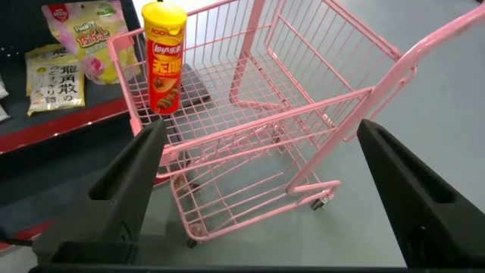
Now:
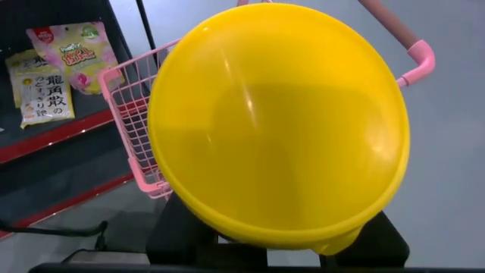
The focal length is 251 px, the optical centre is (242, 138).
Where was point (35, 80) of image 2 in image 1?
[49, 69]
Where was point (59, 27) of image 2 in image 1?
[75, 5]
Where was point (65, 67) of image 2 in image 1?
[79, 49]
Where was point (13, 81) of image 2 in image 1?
[28, 71]
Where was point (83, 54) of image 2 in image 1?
[98, 34]
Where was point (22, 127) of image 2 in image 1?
[29, 114]
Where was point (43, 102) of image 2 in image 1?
[54, 89]
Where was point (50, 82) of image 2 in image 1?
[64, 71]
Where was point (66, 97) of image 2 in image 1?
[78, 85]
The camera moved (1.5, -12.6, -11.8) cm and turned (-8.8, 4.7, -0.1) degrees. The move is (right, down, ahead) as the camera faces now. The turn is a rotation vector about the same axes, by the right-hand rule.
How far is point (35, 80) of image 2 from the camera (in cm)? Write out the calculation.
Same point in image 1: (49, 69)
Lens distortion: small
Corrected for the turn = (49, 69) rotated by (8.8, -4.7, 0.1) degrees = (1, 18)
Parallax in y = 18 - 80 = -62 px
Pixels from centre = 18 - 138 = -120 px
Depth = (focal length * move down - pixels from centre * move ahead) / parallax = (251 * (-12.6) - (-120) * (-11.8)) / (-62) = (-3162.6 - 1416) / (-62) = -4578.6 / (-62) = 73.8 cm
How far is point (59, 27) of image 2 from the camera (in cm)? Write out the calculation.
Same point in image 1: (75, 5)
Lens distortion: small
Corrected for the turn = (75, 5) rotated by (8.8, -4.7, 0.1) degrees = (23, -61)
Parallax in y = -61 - 27 = -88 px
Pixels from centre = -61 - 138 = -199 px
Depth = (focal length * move down - pixels from centre * move ahead) / parallax = (251 * (-12.6) - (-199) * (-11.8)) / (-88) = (-3162.6 - 2348.2) / (-88) = -5510.8 / (-88) = 62.6 cm
